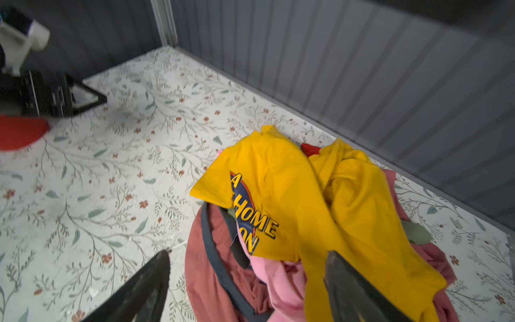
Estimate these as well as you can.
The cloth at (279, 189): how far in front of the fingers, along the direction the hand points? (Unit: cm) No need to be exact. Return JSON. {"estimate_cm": 15}
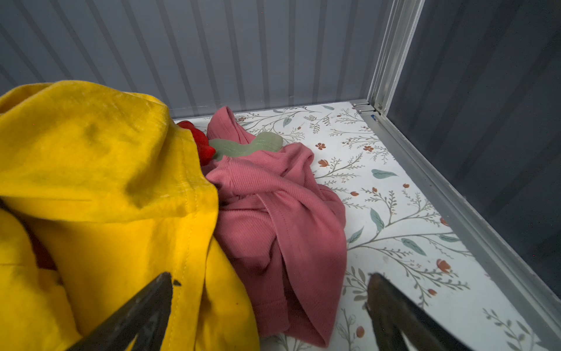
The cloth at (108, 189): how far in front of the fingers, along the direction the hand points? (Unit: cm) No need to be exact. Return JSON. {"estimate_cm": 4}
